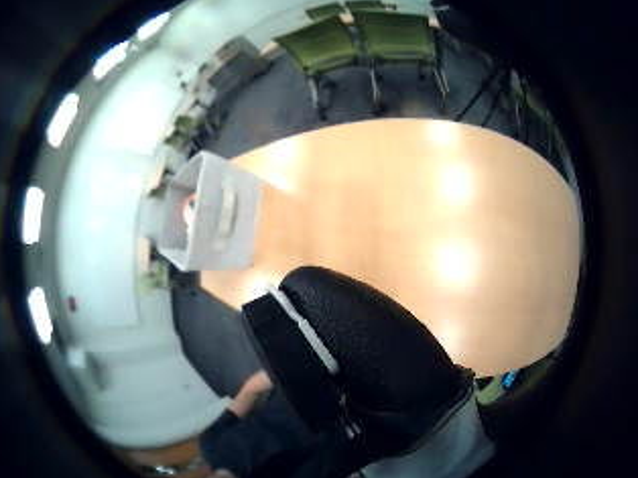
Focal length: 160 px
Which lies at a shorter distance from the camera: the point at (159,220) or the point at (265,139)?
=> point at (265,139)
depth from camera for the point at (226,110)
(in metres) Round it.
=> 1.9
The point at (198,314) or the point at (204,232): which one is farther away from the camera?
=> point at (198,314)
